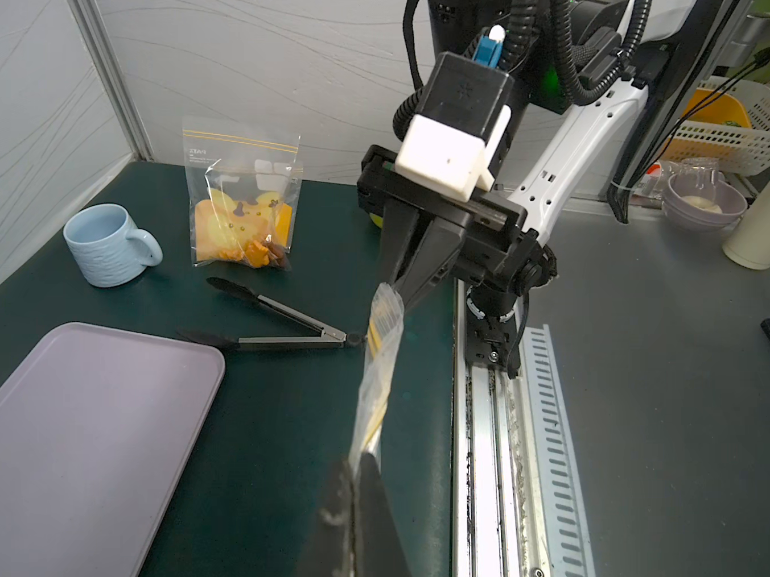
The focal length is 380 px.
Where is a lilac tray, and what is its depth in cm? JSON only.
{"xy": [24, 527], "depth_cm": 39.0}
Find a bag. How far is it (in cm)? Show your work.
Pixel: (245, 174)
Opposite edges: (236, 261), (244, 125)
Apparent size = sqrt((244 - 236)**2 + (261 - 125)**2) = 136 px
Physical size ~ 20.0 cm
Distance = focal length * physical size / apparent size = 380 * 20.0 / 136 = 55.9 cm
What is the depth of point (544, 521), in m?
0.39
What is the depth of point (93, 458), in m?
0.43
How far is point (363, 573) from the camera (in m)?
0.06
